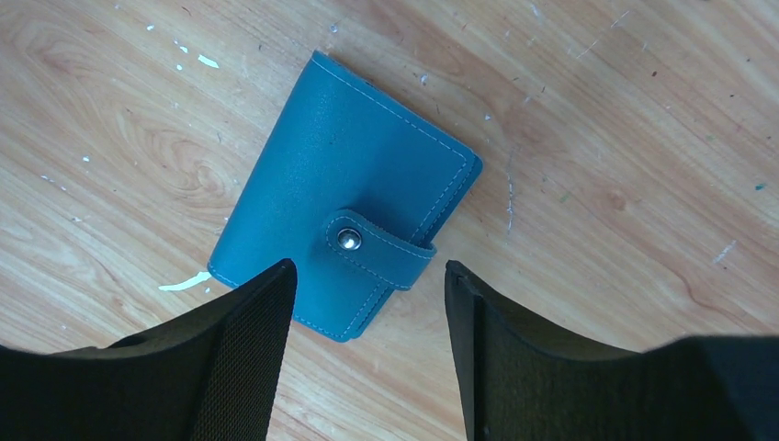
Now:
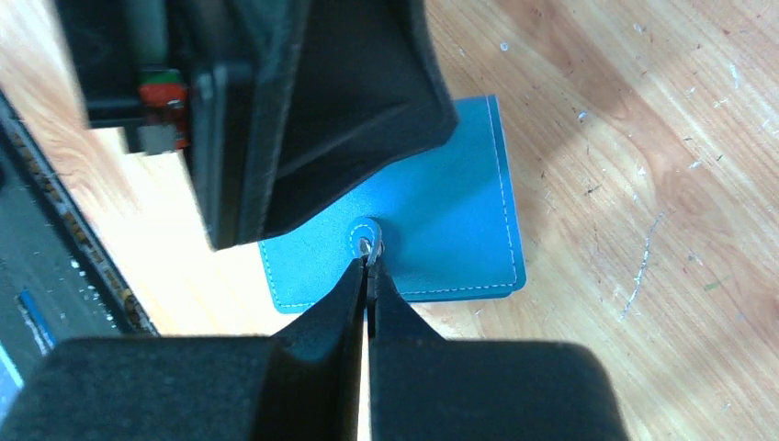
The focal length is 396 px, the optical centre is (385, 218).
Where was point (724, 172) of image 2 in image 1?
[550, 100]
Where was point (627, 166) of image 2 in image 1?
[475, 115]
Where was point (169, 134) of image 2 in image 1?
moved
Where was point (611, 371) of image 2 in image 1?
[509, 291]
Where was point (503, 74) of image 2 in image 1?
[341, 56]
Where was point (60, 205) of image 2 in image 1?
out of view
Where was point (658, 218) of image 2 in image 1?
[511, 153]
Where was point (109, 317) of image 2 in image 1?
hidden
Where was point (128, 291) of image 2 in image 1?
hidden
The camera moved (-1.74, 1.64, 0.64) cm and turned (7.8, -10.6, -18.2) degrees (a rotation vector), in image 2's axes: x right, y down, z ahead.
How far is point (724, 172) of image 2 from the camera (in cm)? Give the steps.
Same point in image 1: (550, 100)
Lens distortion: small
With the camera's turn undone = (550, 100) rotated by (-7.8, 10.6, 18.2) degrees = (662, 220)
Parallax in x = 662 - 724 = -62 px
Pixels from centre = 662 - 385 = 277 px
Depth = (focal length * move right - pixels from centre * move ahead) / parallax = (396 * (-1.74) - 277 * 0.64) / (-62) = (-689.04 - 177.28) / (-62) = -866.32 / (-62) = 14.0 cm
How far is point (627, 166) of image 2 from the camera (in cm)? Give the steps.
Same point in image 1: (475, 115)
Lens distortion: small
With the camera's turn undone = (475, 115) rotated by (-7.8, 10.6, 18.2) degrees = (574, 212)
Parallax in x = 574 - 627 = -53 px
Pixels from centre = 574 - 385 = 189 px
Depth = (focal length * move right - pixels from centre * move ahead) / parallax = (396 * (-1.74) - 189 * 0.64) / (-53) = (-689.04 - 120.96) / (-53) = -810 / (-53) = 15.3 cm
